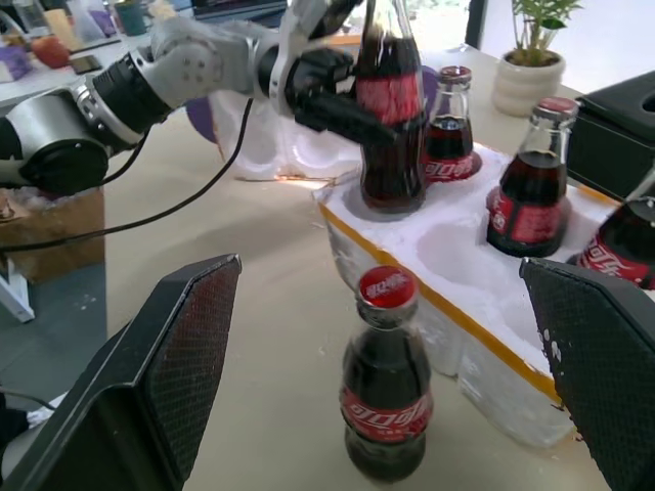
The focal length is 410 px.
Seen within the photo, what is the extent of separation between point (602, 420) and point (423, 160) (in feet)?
0.93

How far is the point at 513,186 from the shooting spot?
0.29 meters

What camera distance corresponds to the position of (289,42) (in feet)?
0.99

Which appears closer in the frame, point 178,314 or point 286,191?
point 178,314

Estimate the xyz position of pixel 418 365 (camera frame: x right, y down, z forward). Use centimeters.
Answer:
(4.9, 6.2, 20.8)

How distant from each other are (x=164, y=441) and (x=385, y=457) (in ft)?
0.72

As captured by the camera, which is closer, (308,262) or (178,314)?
(178,314)

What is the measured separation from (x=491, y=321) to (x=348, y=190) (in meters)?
0.17

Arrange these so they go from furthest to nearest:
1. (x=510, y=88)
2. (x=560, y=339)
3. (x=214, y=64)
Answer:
(x=510, y=88) → (x=214, y=64) → (x=560, y=339)

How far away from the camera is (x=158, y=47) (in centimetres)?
31.5

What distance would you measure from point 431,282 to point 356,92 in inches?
5.93

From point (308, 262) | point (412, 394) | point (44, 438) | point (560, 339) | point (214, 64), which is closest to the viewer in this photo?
point (44, 438)

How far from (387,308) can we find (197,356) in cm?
12.0

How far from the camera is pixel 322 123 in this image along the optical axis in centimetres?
31.3

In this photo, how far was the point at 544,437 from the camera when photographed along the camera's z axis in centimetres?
26.3

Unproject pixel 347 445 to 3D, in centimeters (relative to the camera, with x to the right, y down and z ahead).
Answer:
(1.7, 14.0, 28.0)

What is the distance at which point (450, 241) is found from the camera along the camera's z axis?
1.056 ft

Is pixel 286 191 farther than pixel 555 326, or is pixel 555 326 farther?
pixel 286 191

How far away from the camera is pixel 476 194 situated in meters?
0.34

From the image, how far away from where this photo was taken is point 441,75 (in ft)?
1.05

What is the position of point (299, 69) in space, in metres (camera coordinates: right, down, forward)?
(-0.018, -0.136, 0.311)

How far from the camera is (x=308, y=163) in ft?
1.76

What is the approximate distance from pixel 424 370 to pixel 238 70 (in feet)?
0.90
